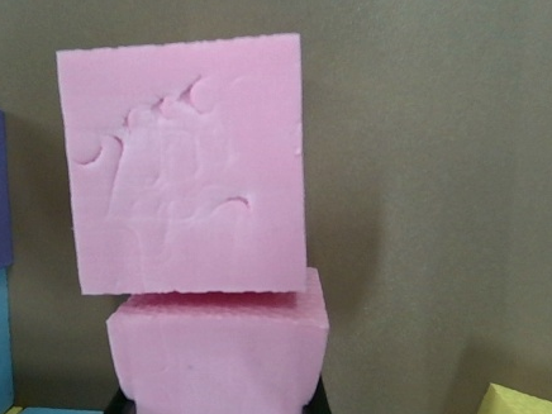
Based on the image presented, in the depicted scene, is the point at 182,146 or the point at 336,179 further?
the point at 336,179

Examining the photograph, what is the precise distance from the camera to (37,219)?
18.5 cm

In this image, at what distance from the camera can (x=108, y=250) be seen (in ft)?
0.390

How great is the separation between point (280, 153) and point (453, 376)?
12.3 cm

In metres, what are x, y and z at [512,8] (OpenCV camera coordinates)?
(0.079, -0.066, 0.169)

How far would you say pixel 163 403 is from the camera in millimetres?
131

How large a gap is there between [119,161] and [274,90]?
0.132 feet

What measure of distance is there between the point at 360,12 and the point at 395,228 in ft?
0.250

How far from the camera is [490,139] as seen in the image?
6.87 inches

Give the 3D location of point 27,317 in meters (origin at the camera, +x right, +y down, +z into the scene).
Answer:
(-0.100, 0.044, 0.190)

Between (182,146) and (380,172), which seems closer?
(182,146)

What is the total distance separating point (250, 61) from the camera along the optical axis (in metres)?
0.113

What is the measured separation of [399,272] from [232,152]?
0.308 ft

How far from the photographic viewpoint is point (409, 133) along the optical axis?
175 millimetres

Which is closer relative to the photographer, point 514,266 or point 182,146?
point 182,146

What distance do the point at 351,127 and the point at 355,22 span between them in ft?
0.116

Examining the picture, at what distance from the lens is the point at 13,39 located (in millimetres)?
177

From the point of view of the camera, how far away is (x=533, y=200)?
0.177 meters

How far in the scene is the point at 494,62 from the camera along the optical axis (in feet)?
0.562

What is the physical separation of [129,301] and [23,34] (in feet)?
0.366

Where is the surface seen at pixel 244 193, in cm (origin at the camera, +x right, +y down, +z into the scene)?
(-0.8, -0.3, 11.8)
